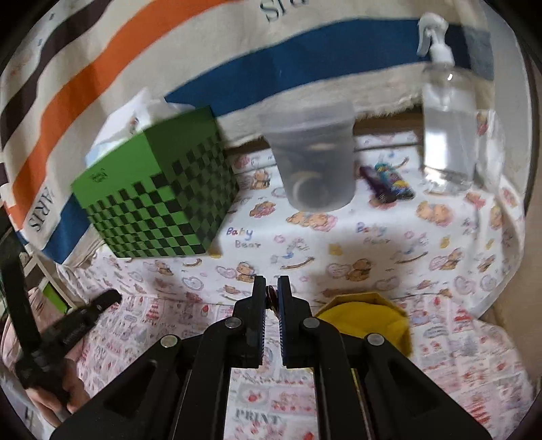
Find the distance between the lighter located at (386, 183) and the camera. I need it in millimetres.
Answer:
202
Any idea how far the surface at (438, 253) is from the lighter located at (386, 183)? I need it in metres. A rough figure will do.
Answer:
0.11
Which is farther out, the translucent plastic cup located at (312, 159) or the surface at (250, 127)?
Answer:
surface at (250, 127)
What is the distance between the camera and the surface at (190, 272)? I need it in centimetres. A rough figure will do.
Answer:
27
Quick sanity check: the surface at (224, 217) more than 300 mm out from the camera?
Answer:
no
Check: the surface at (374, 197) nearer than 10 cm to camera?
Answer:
no
